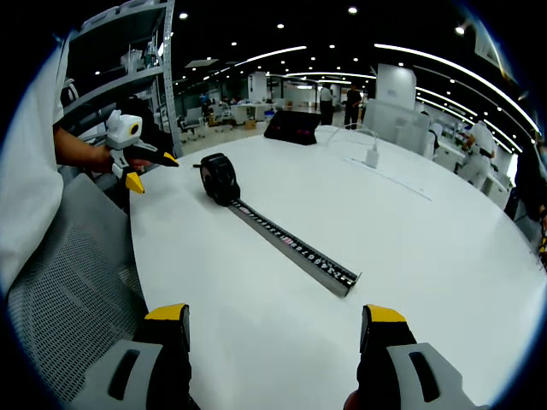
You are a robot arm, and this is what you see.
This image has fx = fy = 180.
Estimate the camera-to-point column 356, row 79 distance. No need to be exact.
about 408 cm
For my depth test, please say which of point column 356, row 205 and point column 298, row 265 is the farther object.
point column 356, row 205
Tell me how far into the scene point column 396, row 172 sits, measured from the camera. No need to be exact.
about 42 cm
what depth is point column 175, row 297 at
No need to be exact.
about 17 cm
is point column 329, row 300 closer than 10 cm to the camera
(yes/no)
no
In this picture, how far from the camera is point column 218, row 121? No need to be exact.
about 449 cm
